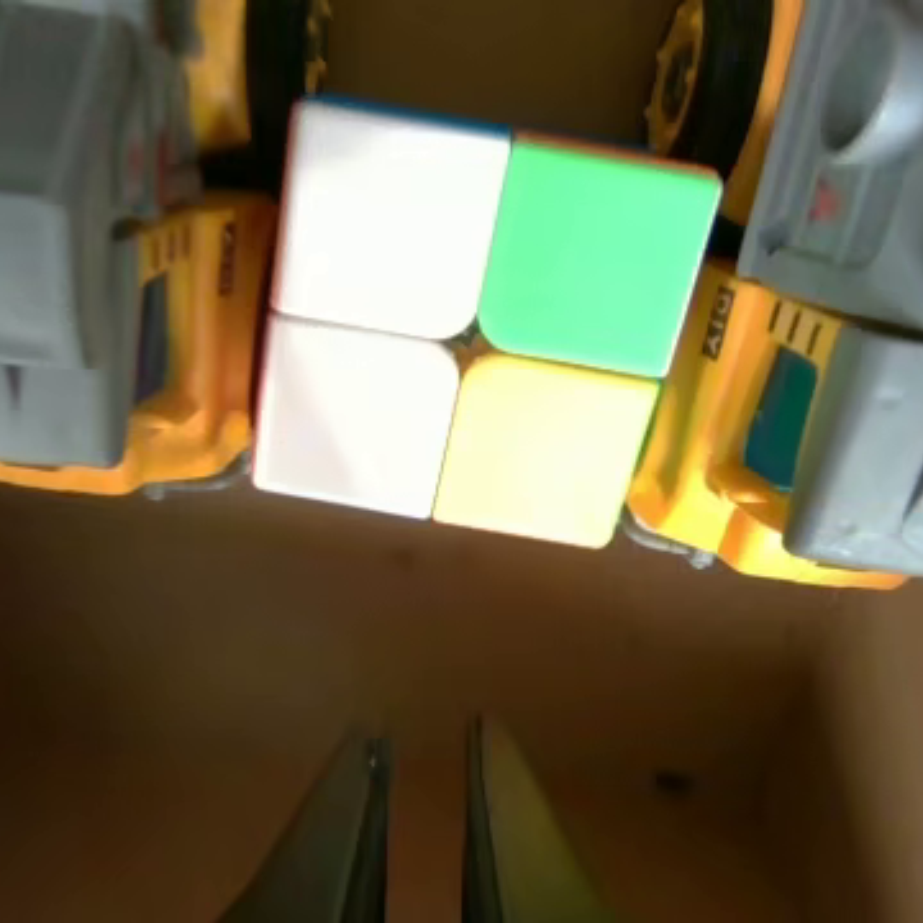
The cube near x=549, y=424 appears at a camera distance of 10.8 centimetres.
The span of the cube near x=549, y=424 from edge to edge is 2.4 centimetres.
